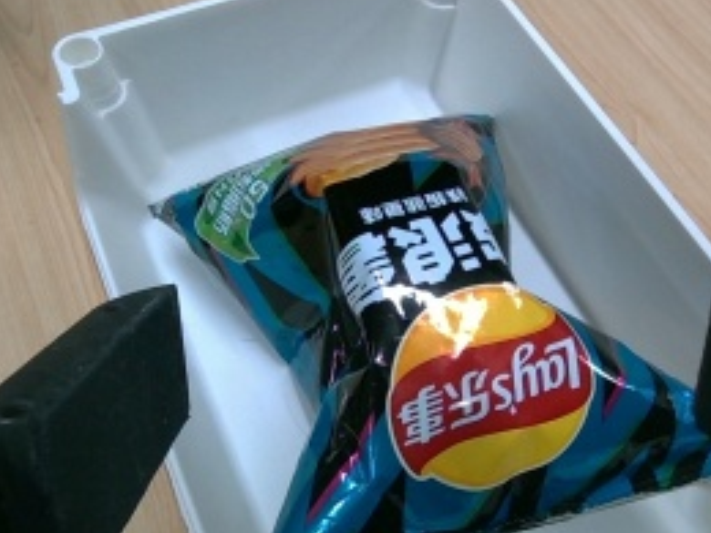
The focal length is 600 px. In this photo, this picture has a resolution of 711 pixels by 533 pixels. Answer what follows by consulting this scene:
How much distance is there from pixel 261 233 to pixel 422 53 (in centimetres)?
16.6

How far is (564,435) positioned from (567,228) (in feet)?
0.467

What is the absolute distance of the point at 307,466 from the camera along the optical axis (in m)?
0.167

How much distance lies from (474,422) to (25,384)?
11.4 cm

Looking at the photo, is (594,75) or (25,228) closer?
(25,228)

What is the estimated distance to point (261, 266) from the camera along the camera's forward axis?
0.227m

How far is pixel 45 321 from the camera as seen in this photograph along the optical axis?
27.2 cm

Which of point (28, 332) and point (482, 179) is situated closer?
point (482, 179)

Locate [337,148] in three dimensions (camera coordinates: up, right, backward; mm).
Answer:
(42, -6, -213)

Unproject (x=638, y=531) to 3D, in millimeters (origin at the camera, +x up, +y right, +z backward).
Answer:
(-110, 117, -238)

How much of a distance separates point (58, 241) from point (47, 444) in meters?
0.254

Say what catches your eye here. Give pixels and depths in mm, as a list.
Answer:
- chip bag (438,384): 155 mm

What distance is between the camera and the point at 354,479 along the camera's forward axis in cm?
15.4

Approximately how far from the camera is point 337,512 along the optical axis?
0.153 m

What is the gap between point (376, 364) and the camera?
0.514ft

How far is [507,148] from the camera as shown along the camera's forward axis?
299 millimetres

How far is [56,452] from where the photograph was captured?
0.212 feet

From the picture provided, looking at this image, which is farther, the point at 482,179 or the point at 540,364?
the point at 482,179
